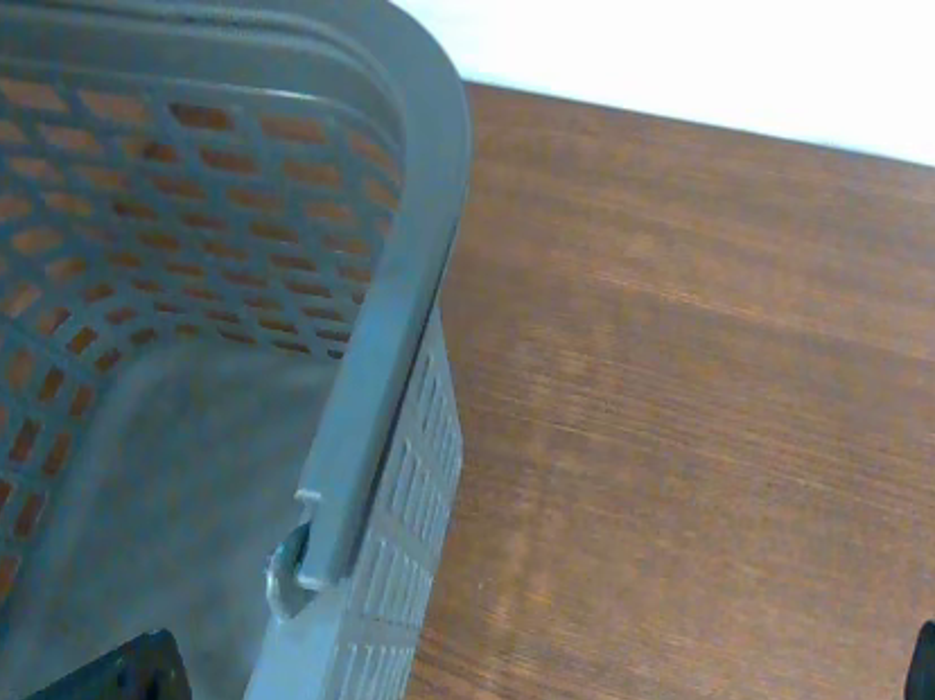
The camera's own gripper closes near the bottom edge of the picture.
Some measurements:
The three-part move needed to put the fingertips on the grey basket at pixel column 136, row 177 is 181 millimeters to the left, 23 millimeters up and 255 millimeters forward.
